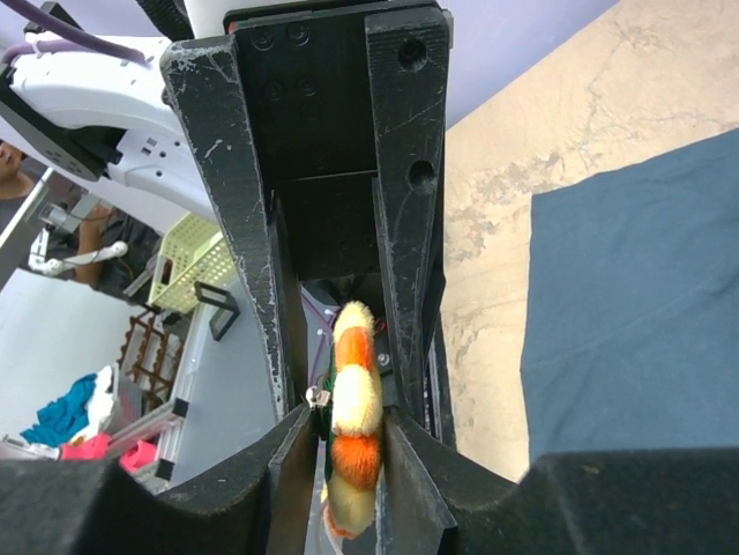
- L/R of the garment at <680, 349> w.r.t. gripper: Right.
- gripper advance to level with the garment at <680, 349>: 14.1 cm.
